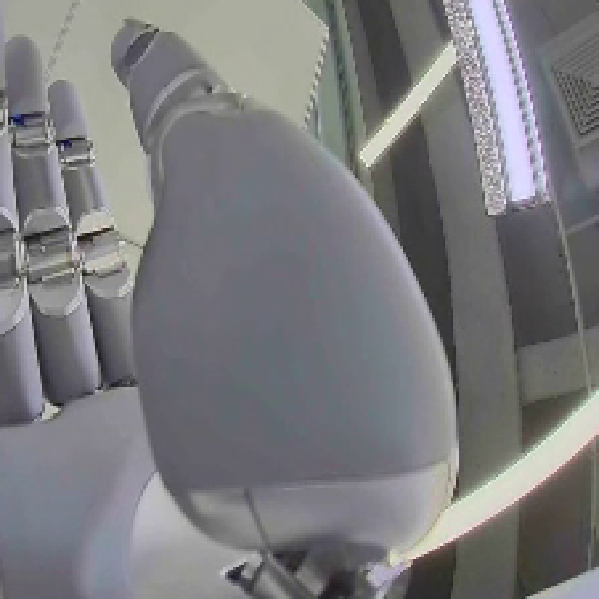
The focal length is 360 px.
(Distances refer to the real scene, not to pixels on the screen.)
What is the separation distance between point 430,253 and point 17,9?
92.06 inches

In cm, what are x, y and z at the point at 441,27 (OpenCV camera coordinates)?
(112.6, -141.5, 225.0)

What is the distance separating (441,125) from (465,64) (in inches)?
74.74

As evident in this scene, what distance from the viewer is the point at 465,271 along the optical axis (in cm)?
214.2

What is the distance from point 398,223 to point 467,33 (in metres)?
1.865

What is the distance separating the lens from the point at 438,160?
226.1 centimetres

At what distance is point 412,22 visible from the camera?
2.371m

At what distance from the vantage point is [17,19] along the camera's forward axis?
0.684 metres

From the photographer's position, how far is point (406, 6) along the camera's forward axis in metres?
2.400

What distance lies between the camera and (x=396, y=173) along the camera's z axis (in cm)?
242.5

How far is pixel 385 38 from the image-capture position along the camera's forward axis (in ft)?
8.163

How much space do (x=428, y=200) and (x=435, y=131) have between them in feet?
1.209

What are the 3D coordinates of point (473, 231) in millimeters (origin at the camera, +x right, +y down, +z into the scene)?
(1054, -259, 2122)

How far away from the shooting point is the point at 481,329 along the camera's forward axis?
81.72 inches

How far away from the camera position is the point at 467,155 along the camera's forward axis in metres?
2.143

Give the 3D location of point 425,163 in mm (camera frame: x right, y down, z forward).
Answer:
(860, -657, 2320)
